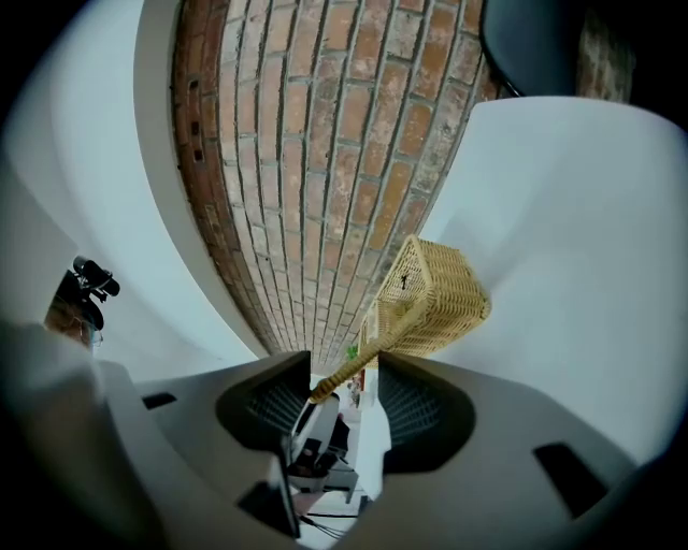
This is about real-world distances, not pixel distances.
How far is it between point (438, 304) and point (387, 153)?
11.67 inches

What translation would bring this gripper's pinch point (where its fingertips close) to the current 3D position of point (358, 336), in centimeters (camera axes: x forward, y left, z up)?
(73.0, -8.2, -28.9)

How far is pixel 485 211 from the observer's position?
176 mm

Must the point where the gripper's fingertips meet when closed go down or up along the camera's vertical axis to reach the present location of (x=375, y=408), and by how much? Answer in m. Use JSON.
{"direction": "down", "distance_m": 0.331}

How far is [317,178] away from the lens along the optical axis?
1.075 ft

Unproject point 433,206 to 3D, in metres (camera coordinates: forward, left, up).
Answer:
(0.327, -0.202, 0.150)

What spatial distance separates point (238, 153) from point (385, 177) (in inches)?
13.70

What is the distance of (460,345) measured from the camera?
176 mm

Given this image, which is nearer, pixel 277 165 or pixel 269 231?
pixel 277 165

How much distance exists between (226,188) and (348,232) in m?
0.361

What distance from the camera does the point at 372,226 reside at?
391 millimetres

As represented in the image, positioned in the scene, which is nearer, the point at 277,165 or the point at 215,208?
the point at 277,165

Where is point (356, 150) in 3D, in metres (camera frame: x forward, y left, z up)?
(0.278, -0.023, 0.243)

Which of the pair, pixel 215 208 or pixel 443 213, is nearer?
pixel 443 213

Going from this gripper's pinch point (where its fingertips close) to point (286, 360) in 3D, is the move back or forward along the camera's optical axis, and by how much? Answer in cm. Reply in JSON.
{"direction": "back", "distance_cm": 2.8}

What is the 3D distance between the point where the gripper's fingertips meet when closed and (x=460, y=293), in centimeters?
14.0

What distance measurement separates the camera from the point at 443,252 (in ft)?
0.653

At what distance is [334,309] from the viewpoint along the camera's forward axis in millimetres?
683

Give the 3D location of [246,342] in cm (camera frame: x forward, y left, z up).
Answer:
(90.9, 62.8, -44.5)

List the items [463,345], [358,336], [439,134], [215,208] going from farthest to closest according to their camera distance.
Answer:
[358,336], [215,208], [439,134], [463,345]

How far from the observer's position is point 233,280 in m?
0.651

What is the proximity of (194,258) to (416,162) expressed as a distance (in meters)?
0.691

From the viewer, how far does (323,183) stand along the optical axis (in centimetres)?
33.3

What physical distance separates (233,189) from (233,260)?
29.4 cm

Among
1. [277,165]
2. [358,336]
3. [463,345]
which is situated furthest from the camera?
[358,336]

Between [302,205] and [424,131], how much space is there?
1.015ft

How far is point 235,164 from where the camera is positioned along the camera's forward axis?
31.2 centimetres
